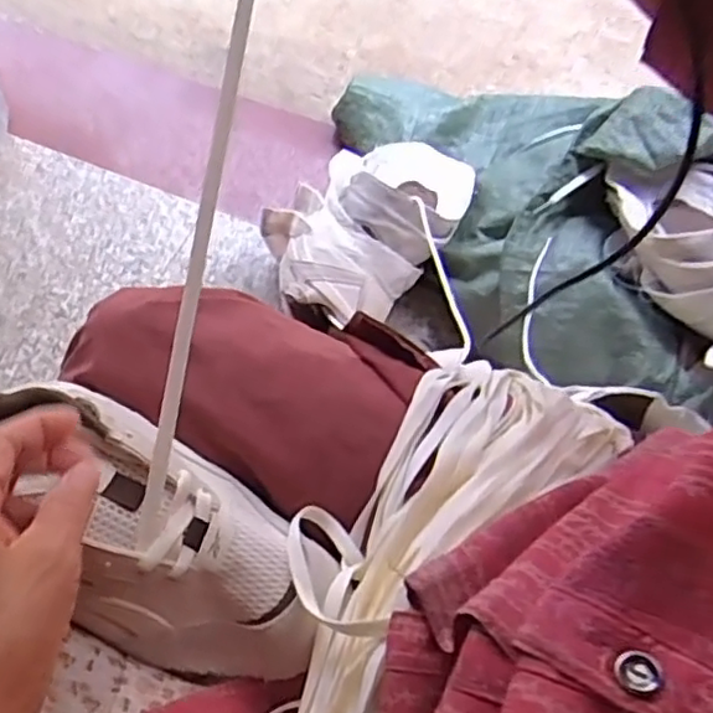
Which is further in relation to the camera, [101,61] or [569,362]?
[101,61]

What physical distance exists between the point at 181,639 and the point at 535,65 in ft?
4.011

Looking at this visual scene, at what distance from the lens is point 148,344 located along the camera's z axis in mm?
437

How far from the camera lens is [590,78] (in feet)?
4.376

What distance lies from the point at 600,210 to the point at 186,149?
0.590 metres

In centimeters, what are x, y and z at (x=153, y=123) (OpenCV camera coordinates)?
(-31.2, -35.8, 110.6)

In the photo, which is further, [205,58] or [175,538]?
[205,58]

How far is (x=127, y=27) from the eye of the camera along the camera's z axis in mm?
1272

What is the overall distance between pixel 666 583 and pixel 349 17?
4.406ft

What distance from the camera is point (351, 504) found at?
41.5 centimetres

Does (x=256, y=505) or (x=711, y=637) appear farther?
(x=256, y=505)

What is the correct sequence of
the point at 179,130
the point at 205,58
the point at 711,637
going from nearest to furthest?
the point at 711,637 → the point at 179,130 → the point at 205,58

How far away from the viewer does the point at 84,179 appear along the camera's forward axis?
1047mm

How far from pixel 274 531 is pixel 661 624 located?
20.5cm

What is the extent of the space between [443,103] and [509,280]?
36.9cm

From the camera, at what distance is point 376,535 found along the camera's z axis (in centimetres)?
40.0

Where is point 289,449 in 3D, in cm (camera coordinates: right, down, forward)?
(-3.9, 5.2, 42.2)

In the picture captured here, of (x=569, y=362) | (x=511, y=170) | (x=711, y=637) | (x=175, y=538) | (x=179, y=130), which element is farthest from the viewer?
(x=179, y=130)

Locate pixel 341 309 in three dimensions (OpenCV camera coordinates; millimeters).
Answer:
(-19, -54, 844)

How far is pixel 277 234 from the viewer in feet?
3.040

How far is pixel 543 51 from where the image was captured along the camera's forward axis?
1344 millimetres

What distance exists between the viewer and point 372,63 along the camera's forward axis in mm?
1283

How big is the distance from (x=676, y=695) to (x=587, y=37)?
4.401 feet
